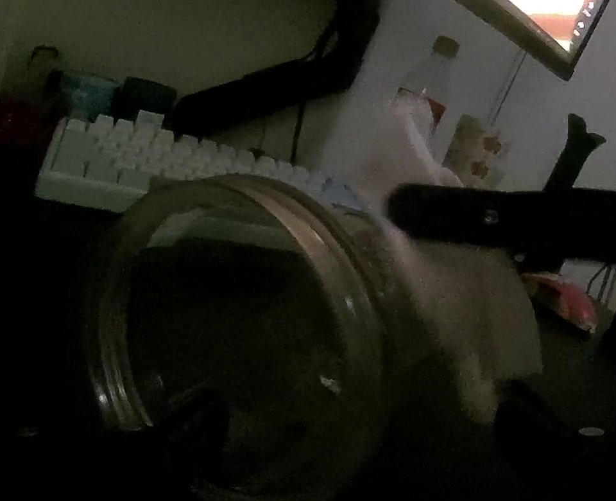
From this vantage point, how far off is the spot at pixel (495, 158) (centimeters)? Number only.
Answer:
59.6
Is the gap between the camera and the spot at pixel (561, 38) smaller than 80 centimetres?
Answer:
Yes.
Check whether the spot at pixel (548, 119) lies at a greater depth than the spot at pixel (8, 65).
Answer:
Yes.
